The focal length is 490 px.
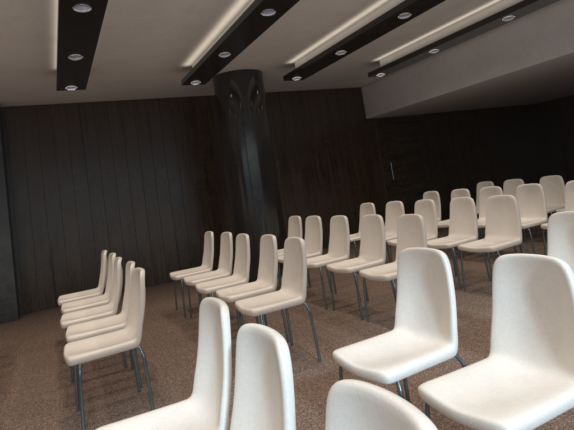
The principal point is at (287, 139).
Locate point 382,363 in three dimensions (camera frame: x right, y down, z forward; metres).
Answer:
(0.43, 1.02, 2.23)

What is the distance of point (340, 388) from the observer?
1048 millimetres

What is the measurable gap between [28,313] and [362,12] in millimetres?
6426

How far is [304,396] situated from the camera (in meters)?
3.08

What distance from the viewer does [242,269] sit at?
5002mm

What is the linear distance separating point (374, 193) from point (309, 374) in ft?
23.2

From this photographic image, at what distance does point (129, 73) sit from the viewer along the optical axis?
6.74 m

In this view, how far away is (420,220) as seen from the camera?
4304mm

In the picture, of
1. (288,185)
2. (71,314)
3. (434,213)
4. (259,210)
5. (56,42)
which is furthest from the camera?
(288,185)

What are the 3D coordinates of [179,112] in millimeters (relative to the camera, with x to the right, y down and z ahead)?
(-1912, -481, 8750)

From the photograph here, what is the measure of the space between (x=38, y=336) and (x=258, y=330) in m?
5.34

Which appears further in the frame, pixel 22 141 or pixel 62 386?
pixel 22 141

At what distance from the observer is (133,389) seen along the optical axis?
11.9ft

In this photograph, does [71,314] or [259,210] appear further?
[259,210]

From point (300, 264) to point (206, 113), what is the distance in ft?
18.1

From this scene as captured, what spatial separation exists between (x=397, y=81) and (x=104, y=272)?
20.8ft

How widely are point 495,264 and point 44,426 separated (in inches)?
119

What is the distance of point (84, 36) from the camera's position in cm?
445

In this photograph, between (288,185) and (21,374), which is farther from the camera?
(288,185)

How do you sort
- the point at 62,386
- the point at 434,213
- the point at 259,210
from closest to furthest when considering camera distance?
the point at 62,386, the point at 434,213, the point at 259,210

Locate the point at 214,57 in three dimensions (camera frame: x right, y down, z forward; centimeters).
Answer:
(-84, -96, 576)

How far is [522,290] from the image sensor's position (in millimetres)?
2046

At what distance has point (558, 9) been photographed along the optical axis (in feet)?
21.0
